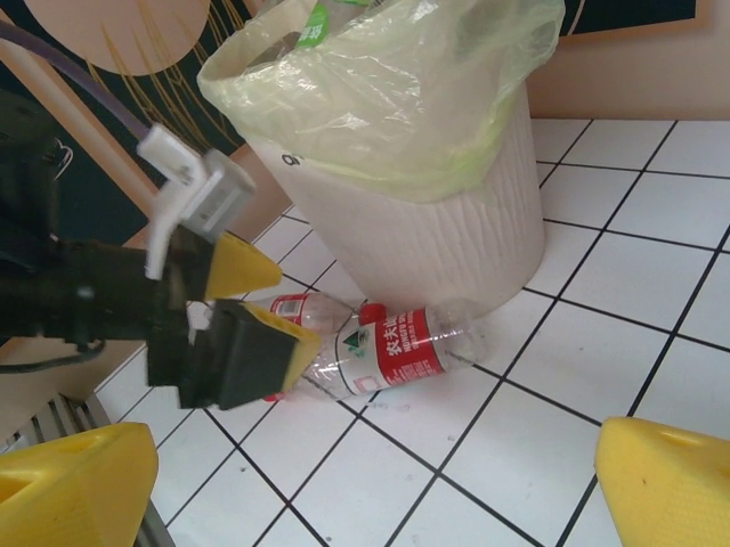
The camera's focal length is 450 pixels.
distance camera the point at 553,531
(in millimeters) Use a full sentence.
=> From where the picture was taken, the point at 553,531 is about 306 mm away.
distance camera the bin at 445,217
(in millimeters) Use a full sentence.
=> From where the picture was taken, the bin at 445,217 is about 358 mm away.
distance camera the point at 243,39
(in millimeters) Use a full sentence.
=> From where the picture was taken, the point at 243,39 is about 431 mm away.
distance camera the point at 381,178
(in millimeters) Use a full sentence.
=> From where the picture was taken, the point at 381,178 is about 316 mm away.
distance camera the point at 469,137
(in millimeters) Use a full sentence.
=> From where the picture was taken, the point at 469,137 is about 299 mm away.
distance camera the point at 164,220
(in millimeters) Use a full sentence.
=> From where the picture was taken, the point at 164,220 is about 240 mm away.
